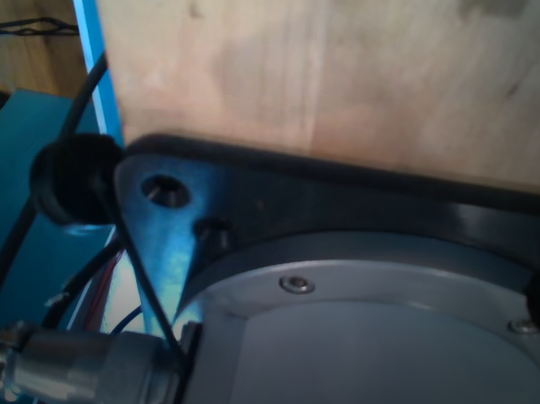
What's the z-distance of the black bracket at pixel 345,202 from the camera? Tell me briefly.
About 13.5cm.

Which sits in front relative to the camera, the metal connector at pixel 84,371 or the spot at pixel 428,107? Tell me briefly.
That's the spot at pixel 428,107.

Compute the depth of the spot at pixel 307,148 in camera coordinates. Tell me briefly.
13.2cm, roughly.

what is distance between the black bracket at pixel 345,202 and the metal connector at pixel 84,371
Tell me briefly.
Best guess: 7.8cm.

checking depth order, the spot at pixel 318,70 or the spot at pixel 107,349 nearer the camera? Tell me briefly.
The spot at pixel 318,70 is the nearer one.

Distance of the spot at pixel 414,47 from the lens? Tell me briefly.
About 10.9cm from the camera.

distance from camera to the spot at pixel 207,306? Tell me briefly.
That's 15.3cm.

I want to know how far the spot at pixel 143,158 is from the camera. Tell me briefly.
I'd estimate 13.7cm.

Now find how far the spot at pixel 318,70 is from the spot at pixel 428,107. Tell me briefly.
Roughly 2.3cm in a straight line.

